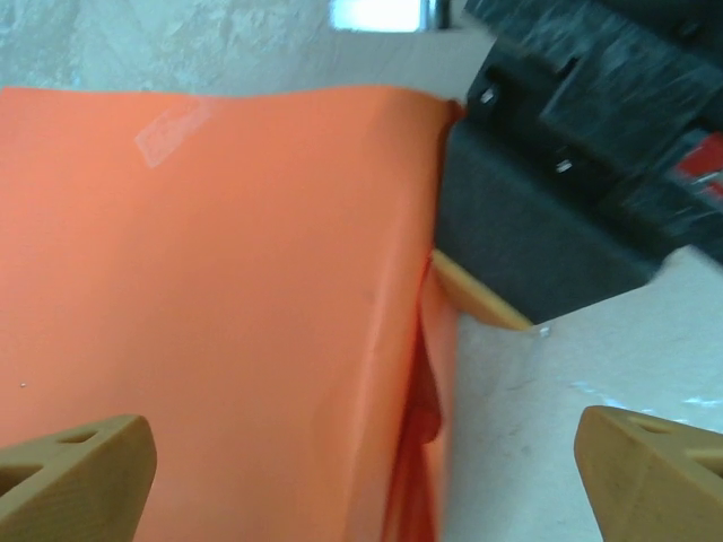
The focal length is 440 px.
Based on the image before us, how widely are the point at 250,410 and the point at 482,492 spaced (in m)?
0.097

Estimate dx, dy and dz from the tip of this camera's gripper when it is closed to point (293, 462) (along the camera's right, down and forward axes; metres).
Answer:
(-0.018, 0.018, 0.024)

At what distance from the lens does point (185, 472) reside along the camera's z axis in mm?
126

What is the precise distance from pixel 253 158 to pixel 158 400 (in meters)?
0.081

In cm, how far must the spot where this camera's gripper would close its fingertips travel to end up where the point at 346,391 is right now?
2.5

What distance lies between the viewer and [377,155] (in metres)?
0.126

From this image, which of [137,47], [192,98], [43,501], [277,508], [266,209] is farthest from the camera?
[137,47]

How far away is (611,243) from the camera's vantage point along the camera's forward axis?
0.335 feet

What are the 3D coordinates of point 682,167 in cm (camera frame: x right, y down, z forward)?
(5.4, -1.6, 7.1)

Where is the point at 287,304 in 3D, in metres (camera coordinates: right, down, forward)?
(-0.020, 0.011, 0.129)

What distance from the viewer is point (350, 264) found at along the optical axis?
125 millimetres

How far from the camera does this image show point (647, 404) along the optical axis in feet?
0.505

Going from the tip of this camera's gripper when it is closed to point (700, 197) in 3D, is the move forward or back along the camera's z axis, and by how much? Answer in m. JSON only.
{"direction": "back", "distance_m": 0.022}

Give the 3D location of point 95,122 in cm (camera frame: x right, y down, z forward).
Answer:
(-10.4, -5.8, 17.3)

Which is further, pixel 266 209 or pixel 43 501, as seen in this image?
pixel 266 209

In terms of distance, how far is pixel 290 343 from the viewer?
4.96 inches

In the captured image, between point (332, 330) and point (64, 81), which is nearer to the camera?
point (332, 330)

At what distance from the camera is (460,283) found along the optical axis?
131 millimetres

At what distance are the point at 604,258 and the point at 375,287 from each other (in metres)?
0.057

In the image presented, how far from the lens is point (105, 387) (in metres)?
0.142

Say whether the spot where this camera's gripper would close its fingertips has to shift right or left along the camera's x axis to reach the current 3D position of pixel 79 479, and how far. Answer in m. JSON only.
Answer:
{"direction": "left", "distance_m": 0.047}

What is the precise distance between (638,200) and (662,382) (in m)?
0.110

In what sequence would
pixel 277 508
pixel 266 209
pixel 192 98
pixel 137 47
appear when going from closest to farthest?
pixel 277 508 → pixel 266 209 → pixel 192 98 → pixel 137 47

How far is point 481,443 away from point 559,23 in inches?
5.72

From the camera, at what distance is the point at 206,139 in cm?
15.1

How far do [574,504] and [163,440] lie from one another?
140 mm

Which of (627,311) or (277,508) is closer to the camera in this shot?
(277,508)
